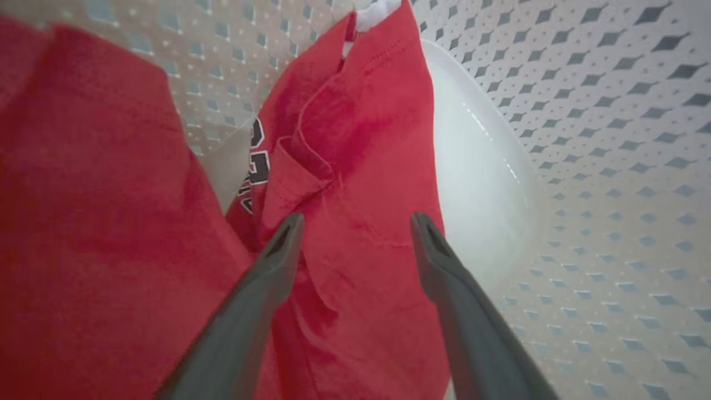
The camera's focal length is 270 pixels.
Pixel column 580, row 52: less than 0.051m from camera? no
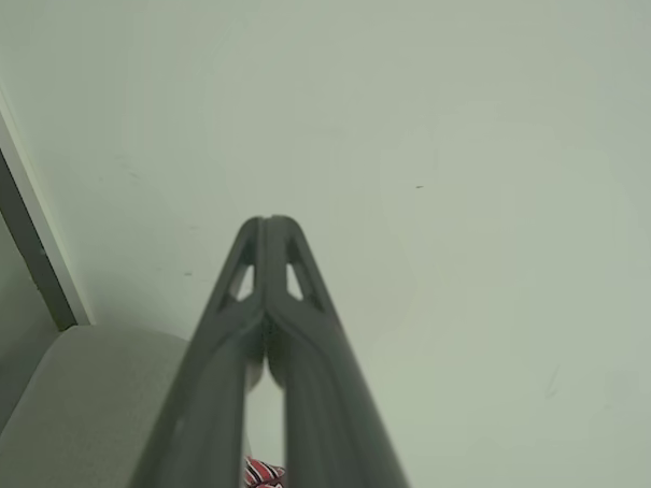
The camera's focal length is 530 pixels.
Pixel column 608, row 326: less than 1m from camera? yes
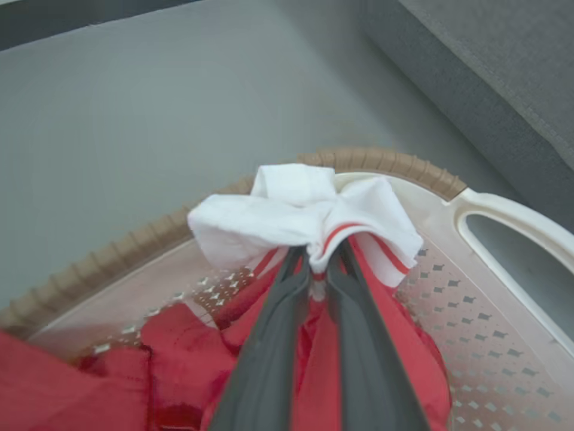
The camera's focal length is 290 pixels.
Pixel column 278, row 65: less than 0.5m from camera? yes
